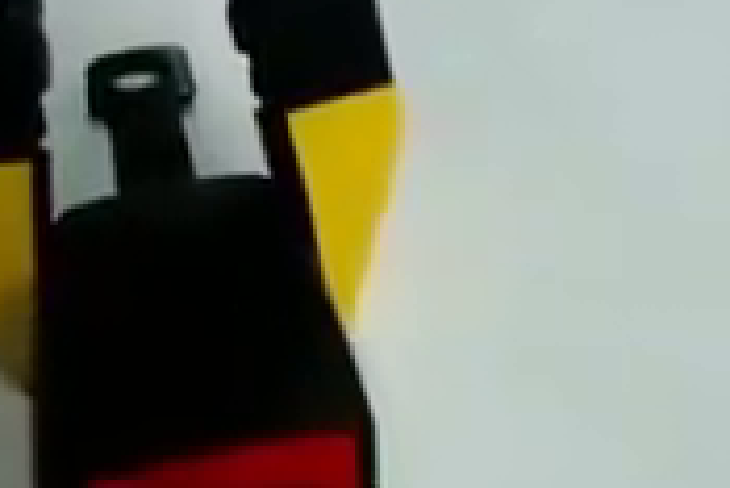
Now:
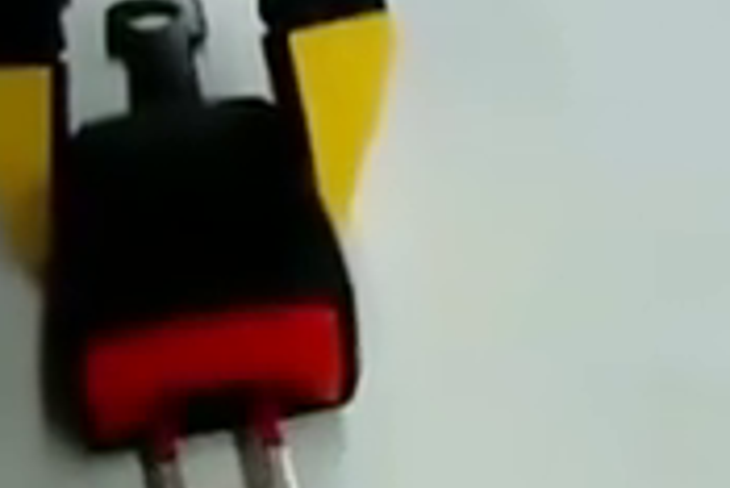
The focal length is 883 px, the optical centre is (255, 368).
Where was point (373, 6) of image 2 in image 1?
[378, 79]
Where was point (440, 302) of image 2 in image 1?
[456, 394]
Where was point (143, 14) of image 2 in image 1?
[129, 72]
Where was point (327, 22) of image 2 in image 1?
[328, 100]
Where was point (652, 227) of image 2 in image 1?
[678, 299]
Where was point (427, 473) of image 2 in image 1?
out of view
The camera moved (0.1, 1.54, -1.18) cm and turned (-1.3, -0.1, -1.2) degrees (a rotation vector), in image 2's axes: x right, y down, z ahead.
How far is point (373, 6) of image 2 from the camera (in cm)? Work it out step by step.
Same point in image 1: (378, 79)
Lens distortion: too large to triangulate
Depth by eye ≈ 15.4 cm
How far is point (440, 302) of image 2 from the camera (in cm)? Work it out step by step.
Same point in image 1: (456, 394)
Lens distortion: small
Corrected for the turn = (456, 394) rotated by (1.3, 0.1, 1.2) degrees = (457, 378)
Disparity in y = 378 - 302 = 76 px
Pixels from centre = 378 - 368 = 10 px
Depth = (focal length * move down - pixels from centre * move ahead) / disparity = (883 * 1.54 - 10 * (-1.18)) / 76 = (1359.82 - (-11.8)) / 76 = 1371.62 / 76 = 18.0 cm
